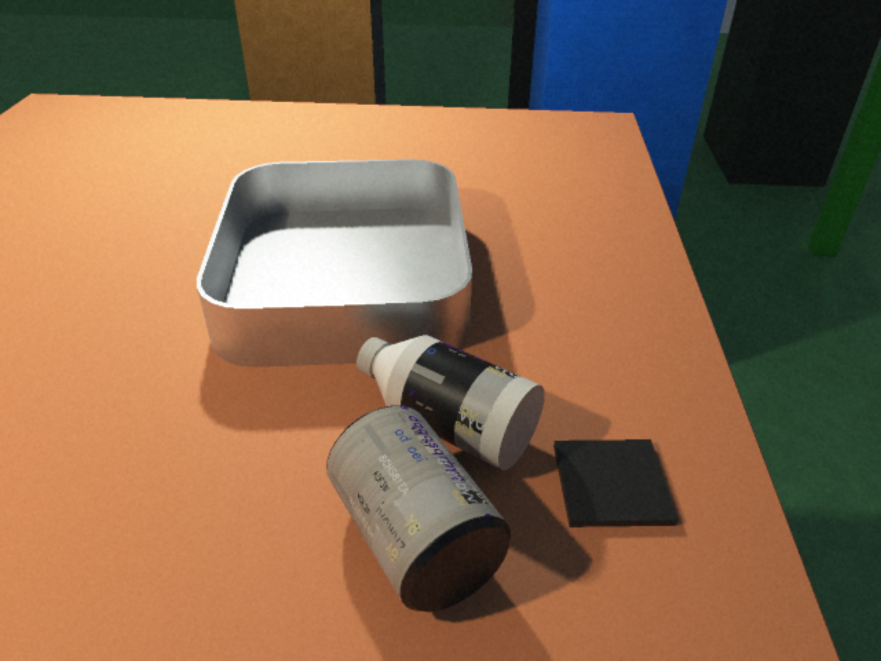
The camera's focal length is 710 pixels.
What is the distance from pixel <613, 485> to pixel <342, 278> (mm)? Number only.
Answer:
334
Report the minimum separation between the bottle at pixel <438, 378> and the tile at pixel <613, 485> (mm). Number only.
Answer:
16
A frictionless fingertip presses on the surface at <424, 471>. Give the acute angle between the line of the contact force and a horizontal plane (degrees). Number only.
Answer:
86
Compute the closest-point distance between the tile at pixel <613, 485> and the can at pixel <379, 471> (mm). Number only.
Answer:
60
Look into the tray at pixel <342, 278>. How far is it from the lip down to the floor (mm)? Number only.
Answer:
58
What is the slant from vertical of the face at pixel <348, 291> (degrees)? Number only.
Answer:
90
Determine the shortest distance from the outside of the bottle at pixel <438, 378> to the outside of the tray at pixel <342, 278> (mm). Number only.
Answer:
16
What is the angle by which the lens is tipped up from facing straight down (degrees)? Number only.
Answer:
52
